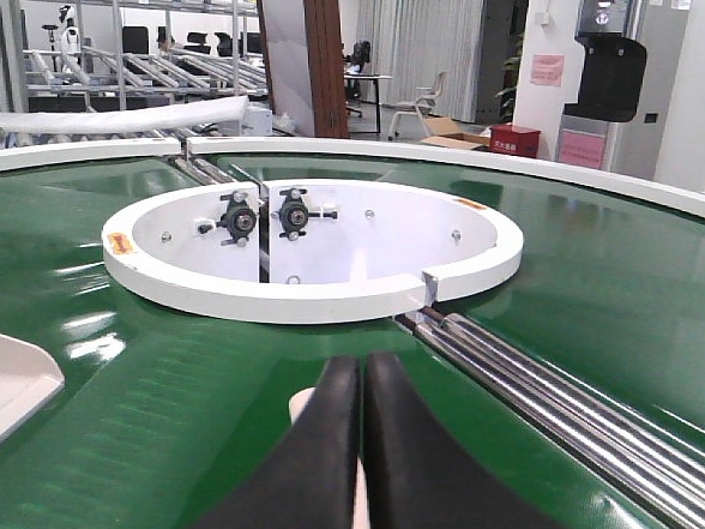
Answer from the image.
Q: How far away does the spot at [555, 300] sit from the point where this was shot?
A. 166.1 centimeters B. 79.4 centimeters
A: B
Q: Any idea how far the spot at [216, 320] is from the spot at [78, 524]?
A. 57.3 centimeters B. 29.6 centimeters C. 111.1 centimeters
A: B
Q: Could you estimate how far the spot at [89, 347] is from the camera?
A. 61.6 centimeters B. 95.0 centimeters
A: A
Q: Compare the depth of the spot at [300, 334] and the spot at [78, 524]. Which is farther?
A. the spot at [300, 334] B. the spot at [78, 524]
A: A
Q: distance camera the spot at [359, 354]
A. 460.5 centimeters B. 236.8 centimeters C. 62.6 centimeters D. 121.7 centimeters
A: C
